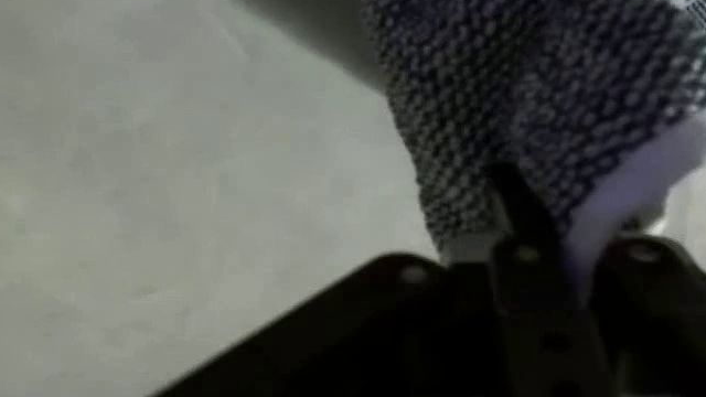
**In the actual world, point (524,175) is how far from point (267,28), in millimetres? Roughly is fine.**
192 millimeters

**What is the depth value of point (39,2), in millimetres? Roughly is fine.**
289 millimeters

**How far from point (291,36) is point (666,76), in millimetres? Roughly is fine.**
214 millimeters

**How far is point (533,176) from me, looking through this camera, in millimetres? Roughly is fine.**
150 millimeters

